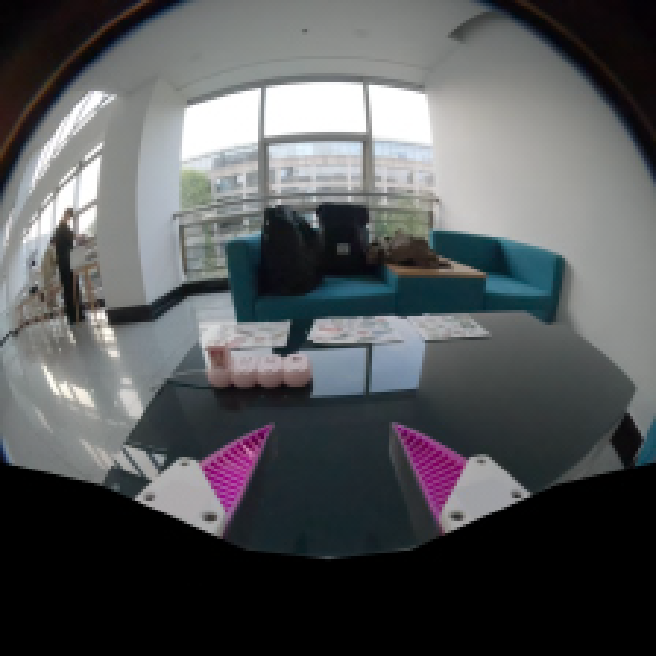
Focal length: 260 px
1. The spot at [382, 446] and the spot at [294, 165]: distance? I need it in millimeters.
3093 millimeters
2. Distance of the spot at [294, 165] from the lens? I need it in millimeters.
2565 millimeters
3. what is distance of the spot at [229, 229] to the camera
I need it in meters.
2.786 meters
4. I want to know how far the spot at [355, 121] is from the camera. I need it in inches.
90.8 inches
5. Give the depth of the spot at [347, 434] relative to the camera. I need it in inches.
13.1 inches
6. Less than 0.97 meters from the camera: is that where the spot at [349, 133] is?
no
